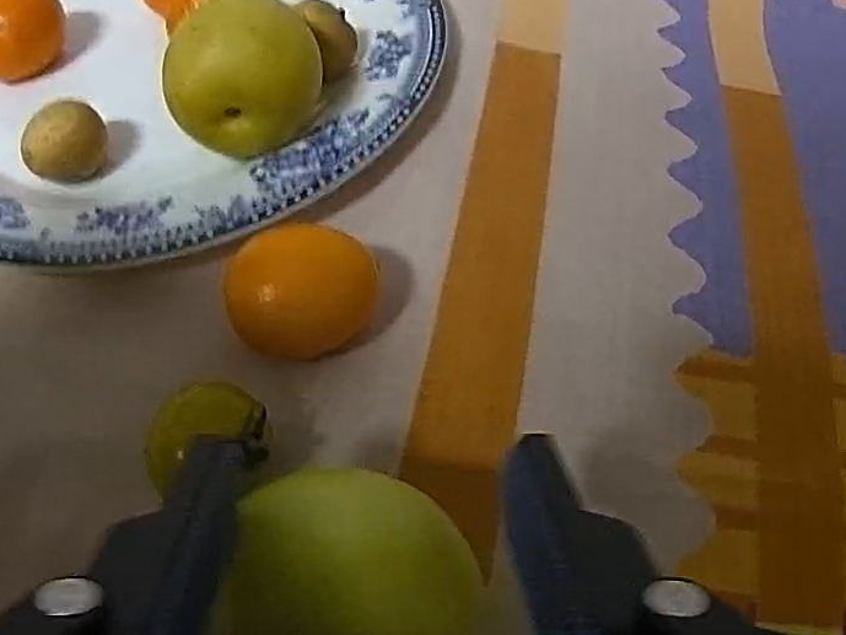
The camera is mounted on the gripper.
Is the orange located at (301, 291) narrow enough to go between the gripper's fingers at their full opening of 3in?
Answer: yes
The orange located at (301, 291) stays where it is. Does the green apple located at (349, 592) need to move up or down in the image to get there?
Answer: up
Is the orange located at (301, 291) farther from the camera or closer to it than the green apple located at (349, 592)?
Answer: farther
